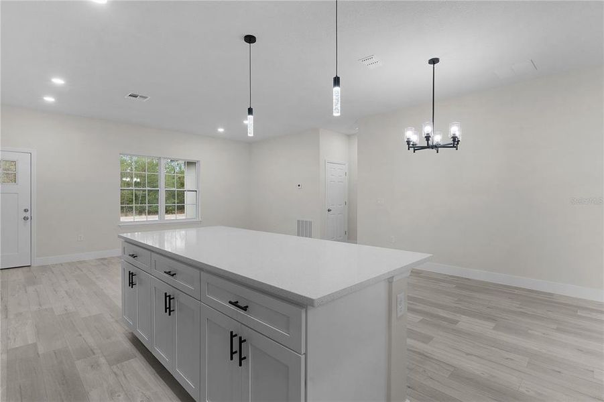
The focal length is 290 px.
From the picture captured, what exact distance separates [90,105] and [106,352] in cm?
432

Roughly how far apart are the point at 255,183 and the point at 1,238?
5.09 metres

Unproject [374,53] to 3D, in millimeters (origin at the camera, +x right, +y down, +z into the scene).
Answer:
(777, -1579, 3115)

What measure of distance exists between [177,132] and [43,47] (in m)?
3.87

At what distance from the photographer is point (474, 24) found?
2594 millimetres

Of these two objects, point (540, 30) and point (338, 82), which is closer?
point (338, 82)

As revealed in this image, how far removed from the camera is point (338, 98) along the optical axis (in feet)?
6.96

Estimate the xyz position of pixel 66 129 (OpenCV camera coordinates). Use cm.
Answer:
(-438, -133, 539)

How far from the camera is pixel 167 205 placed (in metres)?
6.86

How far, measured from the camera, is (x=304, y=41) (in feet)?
9.43

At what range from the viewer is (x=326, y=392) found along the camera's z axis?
1114 millimetres

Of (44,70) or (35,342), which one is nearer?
(35,342)

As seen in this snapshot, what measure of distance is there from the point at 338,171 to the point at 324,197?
0.88 meters

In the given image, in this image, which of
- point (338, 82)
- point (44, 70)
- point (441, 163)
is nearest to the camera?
point (338, 82)

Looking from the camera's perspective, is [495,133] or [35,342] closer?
[35,342]

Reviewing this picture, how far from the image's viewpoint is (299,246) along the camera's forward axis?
2.02 metres

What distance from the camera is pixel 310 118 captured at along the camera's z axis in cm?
578

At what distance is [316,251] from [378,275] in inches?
23.4

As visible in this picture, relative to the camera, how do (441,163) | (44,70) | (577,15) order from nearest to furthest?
(577,15) < (44,70) < (441,163)

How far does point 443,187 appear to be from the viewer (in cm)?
458

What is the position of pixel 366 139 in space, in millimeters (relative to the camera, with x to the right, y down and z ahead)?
(1227, -1169, 5535)

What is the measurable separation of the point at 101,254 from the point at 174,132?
3043 millimetres

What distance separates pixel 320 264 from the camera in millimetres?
1466
